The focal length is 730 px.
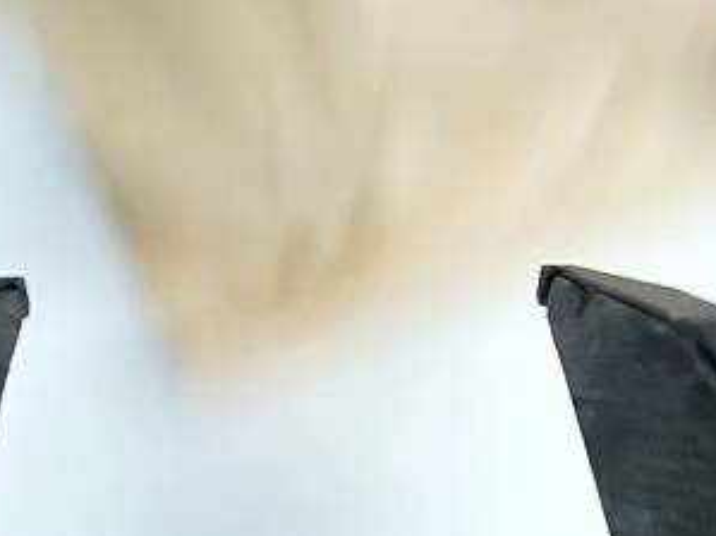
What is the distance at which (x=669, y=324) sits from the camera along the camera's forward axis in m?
0.077

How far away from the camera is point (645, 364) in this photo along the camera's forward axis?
8.0 cm

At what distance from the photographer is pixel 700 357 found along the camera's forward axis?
7.2 cm

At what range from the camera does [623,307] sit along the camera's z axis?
0.086 meters
